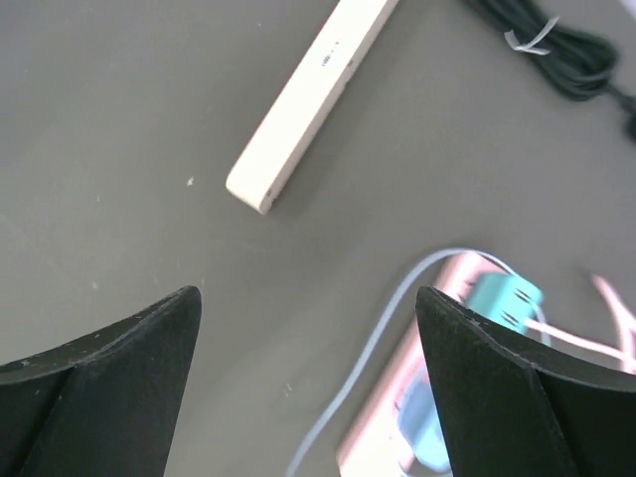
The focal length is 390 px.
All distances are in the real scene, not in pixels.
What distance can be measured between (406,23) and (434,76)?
0.169 feet

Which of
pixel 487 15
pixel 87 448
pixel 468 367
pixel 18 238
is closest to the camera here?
pixel 87 448

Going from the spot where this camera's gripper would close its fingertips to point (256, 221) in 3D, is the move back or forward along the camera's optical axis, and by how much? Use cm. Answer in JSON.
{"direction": "forward", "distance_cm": 16.5}

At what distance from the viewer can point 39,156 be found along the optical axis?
291 millimetres

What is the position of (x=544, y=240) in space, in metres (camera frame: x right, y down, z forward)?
(0.206, -0.001, 0.352)

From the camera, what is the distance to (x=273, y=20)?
31.9cm

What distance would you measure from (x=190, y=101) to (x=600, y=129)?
0.372 meters

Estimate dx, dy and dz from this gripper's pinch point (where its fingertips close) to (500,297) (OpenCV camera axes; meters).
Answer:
(0.129, 0.018, 0.117)

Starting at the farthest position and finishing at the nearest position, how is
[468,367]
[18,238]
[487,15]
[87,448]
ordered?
[487,15] → [18,238] → [468,367] → [87,448]

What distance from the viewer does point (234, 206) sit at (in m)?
0.312

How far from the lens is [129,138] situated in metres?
0.301

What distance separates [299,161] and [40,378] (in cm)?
27.2

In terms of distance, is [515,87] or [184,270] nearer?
[184,270]

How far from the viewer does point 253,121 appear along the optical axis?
12.41 inches

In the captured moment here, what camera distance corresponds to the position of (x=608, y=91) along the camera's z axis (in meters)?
0.362

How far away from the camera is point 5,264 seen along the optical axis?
287mm

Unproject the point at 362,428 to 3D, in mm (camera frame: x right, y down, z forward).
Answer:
(35, 146, 302)

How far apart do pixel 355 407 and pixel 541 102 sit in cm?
31.9

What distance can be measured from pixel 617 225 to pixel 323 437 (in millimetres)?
333

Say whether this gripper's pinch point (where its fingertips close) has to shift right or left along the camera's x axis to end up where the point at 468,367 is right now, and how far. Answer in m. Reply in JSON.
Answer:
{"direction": "right", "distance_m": 0.043}

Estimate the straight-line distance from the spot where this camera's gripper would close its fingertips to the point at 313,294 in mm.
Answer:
172

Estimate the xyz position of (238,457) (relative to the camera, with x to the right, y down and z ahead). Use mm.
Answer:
(-64, 173, 309)

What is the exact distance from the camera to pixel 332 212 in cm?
32.3

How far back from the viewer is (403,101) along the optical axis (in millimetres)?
334

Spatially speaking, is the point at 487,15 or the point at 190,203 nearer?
the point at 190,203
